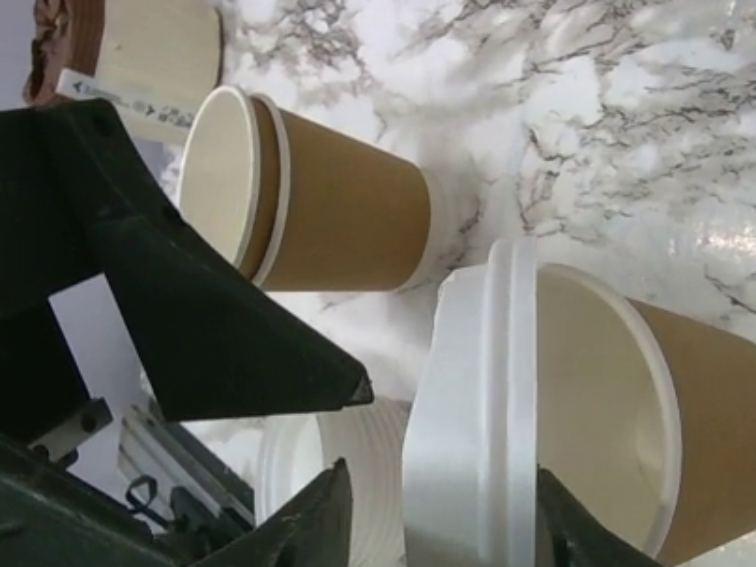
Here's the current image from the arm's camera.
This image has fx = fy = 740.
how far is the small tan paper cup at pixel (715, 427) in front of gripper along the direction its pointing about 2.1 cm
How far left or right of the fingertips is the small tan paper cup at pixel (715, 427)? right: 6.4 cm
